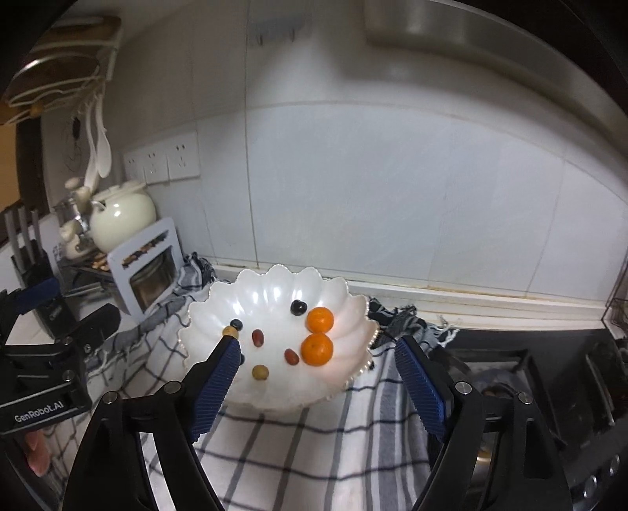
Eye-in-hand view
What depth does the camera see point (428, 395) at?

approx. 7.6 centimetres

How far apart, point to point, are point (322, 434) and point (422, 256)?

approx. 32.6 centimetres

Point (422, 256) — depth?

approx. 40.1 centimetres

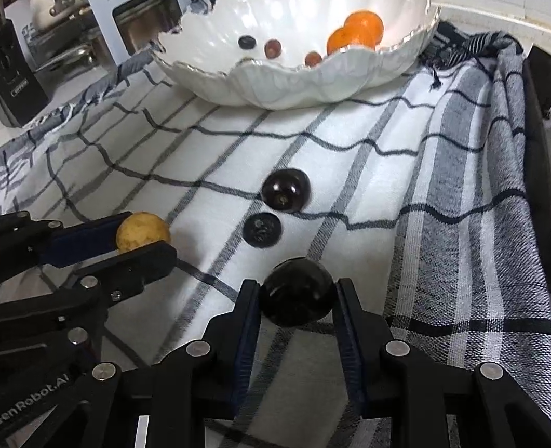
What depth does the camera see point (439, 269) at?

approx. 13.9 centimetres

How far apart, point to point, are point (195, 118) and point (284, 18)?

approx. 19.5 centimetres

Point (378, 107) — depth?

approx. 23.6 centimetres

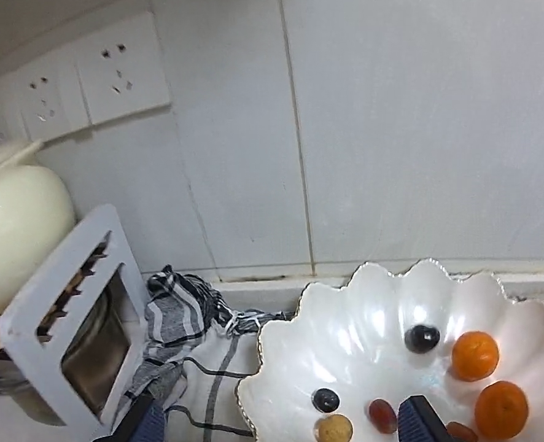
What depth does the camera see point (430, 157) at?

approx. 31.6 centimetres

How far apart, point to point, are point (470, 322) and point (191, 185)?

approx. 30.0 centimetres

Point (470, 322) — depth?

approx. 31.8 centimetres

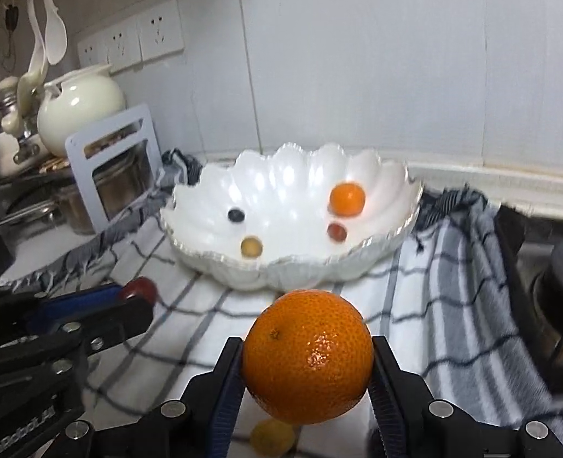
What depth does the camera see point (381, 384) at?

approx. 8.6 centimetres

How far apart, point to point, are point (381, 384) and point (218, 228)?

approx. 34.2 centimetres

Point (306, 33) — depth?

approx. 40.7 centimetres

